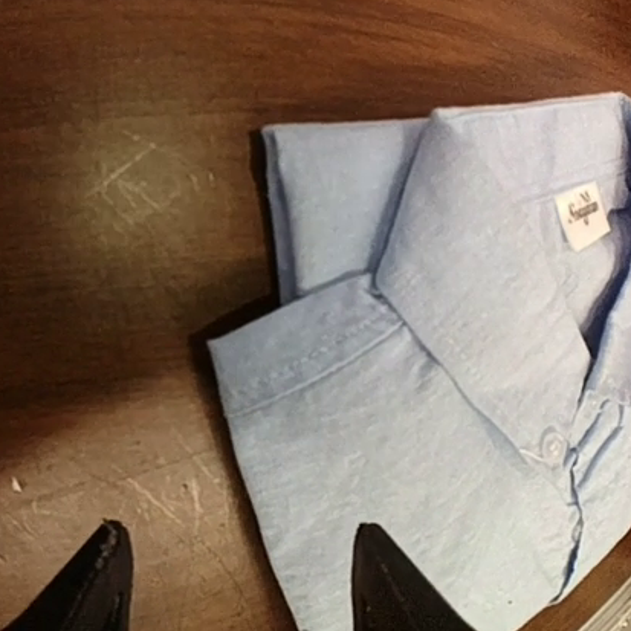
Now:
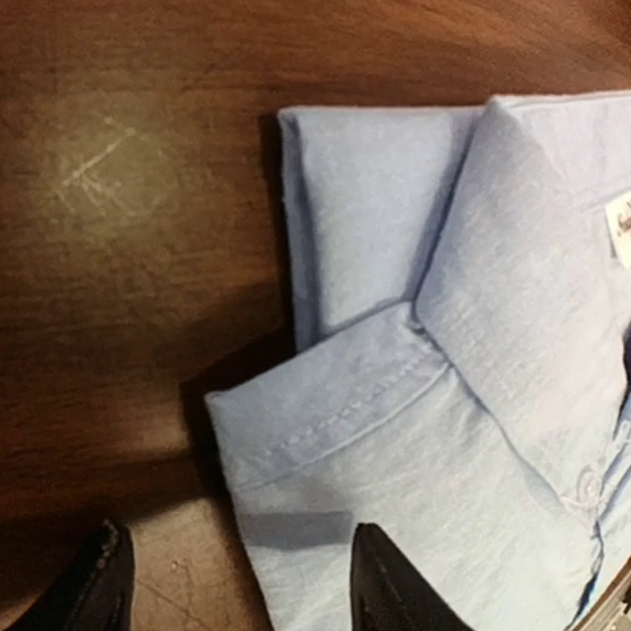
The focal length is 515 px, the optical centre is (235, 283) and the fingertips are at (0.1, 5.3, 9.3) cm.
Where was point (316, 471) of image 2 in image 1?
[292, 401]
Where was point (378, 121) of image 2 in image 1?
[339, 133]
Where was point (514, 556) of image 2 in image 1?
[481, 503]
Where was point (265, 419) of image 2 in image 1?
[251, 358]
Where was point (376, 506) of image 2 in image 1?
[343, 433]
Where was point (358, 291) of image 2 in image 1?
[325, 262]
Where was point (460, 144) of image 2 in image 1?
[411, 148]
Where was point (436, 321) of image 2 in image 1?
[389, 287]
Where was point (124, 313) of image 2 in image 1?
[148, 279]
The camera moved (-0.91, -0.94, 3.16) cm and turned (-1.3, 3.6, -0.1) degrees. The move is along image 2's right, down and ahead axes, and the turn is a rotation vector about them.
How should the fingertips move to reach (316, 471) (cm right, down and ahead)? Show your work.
Match in image 1: (292, 401)
Lens distortion: too large to triangulate
Estimated depth ~ 9.3 cm
Right of the camera ~ 1.5 cm
Down from the camera ~ 3.6 cm
Offset = (right, down, depth) - fingertips = (1.5, 3.6, 9.3) - (0.1, 5.3, 9.3) = (1.4, -1.7, 0.0) cm
Is that point where the fingertips would close? maybe
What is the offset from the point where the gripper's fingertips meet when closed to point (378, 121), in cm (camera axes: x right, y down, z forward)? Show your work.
Match in image 1: (339, 133)
Lens distortion: large, but it mostly cancels out here
Corrected for the turn = (339, 133) rotated by (1.3, -3.6, 0.1) degrees = (307, 122)
Disparity in x = 307 - 378 = -71 px
Pixels from centre = 307 - 235 = 72 px
Depth = (focal length * move right - pixels from centre * move ahead) / disparity = (515 * (-0.91) - 72 * 3.16) / (-71) = (-468.65 - 227.52) / (-71) = -696.17 / (-71) = 9.8 cm
Right of the camera ~ 2.9 cm
Down from the camera ~ -3.3 cm
Offset = (right, down, depth) - fingertips = (2.9, -3.3, 9.8) - (0.1, 5.3, 9.3) = (2.8, -8.6, 0.5) cm
Is that point where the fingertips would close? no
